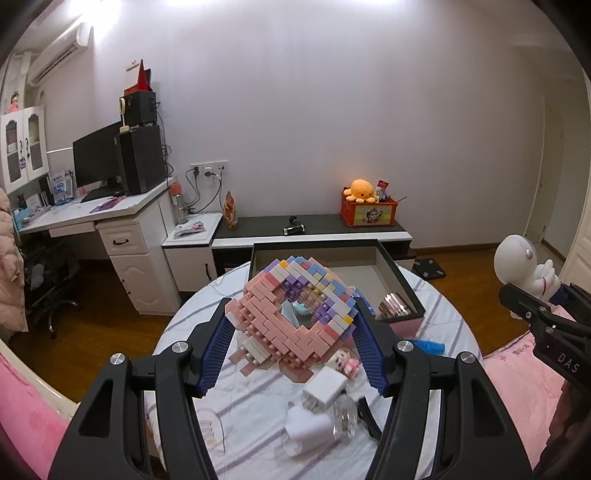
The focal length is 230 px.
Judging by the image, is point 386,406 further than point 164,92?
No

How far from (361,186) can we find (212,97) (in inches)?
41.36

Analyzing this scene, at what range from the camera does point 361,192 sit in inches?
50.12

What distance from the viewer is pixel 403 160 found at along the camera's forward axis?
1.38 metres

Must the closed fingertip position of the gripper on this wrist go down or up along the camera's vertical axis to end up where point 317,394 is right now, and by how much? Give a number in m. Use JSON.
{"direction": "down", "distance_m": 0.154}

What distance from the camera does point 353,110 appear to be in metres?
1.21

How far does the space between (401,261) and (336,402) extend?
124.8cm

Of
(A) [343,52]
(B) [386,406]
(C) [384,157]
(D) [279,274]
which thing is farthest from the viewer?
(C) [384,157]

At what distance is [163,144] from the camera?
3.942 ft

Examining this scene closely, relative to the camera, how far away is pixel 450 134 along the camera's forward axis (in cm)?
126.9

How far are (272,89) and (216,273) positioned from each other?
113.4 centimetres

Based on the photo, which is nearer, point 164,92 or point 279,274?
point 279,274

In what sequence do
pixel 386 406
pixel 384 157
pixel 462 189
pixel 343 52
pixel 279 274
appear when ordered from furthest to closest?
pixel 462 189
pixel 384 157
pixel 343 52
pixel 386 406
pixel 279 274

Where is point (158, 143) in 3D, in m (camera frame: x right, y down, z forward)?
(-0.791, -0.599, 1.113)

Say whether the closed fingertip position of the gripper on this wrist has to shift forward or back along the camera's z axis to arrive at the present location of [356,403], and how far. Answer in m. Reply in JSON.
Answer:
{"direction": "forward", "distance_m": 0.092}

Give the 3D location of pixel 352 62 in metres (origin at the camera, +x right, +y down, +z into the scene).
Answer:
(0.391, -1.117, 1.043)

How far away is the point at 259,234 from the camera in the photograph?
4.200ft

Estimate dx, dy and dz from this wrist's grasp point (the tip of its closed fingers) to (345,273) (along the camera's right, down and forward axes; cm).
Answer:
(11.9, 3.0, 34.5)

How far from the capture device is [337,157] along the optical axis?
4.455 feet

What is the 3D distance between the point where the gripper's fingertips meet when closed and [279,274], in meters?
0.04

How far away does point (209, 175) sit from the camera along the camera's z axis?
4.419 ft

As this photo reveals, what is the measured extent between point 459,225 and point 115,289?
301.8 cm

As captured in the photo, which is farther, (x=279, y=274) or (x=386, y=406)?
(x=386, y=406)

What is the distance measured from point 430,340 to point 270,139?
4.278 ft

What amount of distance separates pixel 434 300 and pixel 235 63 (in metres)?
1.47

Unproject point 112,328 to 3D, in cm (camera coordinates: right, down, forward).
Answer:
(-115.7, 55.5, 107.6)

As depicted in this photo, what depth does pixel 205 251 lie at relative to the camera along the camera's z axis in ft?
3.89
